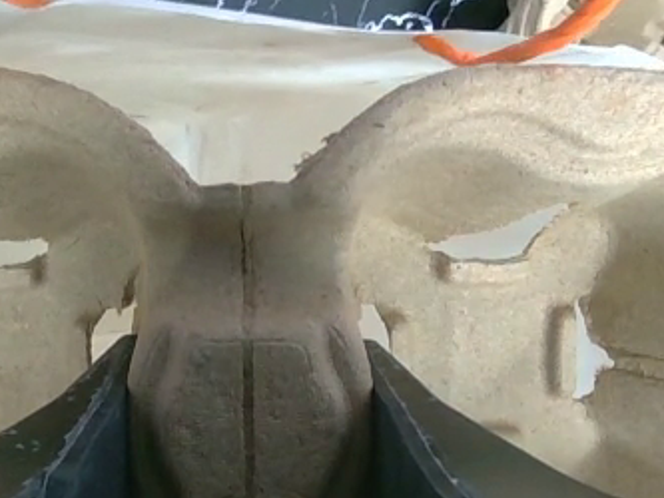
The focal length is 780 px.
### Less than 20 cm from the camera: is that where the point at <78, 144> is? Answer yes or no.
Yes.

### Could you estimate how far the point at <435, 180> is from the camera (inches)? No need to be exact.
It's 5 in away.

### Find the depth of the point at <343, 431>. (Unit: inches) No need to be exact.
Roughly 4 in.

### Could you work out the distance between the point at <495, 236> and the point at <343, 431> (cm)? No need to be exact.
Looks like 6 cm.

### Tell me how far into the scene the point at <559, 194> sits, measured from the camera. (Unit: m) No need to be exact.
0.13 m, roughly.

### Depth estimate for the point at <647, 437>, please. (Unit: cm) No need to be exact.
The depth is 16 cm.

